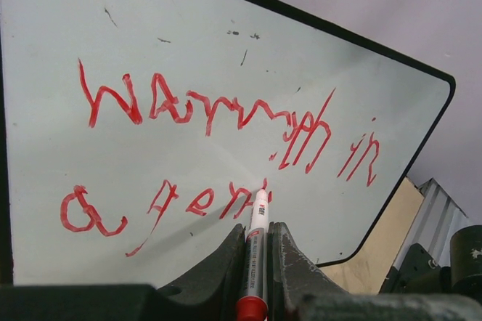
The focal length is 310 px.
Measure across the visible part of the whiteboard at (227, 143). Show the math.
Actual size ≈ 28.8 cm
Edge pixels: (6, 143), (423, 143)
Apparent size = 423 − 6 = 417 px
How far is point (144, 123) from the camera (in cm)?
15.4
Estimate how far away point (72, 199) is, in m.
0.157
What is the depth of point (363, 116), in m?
0.227
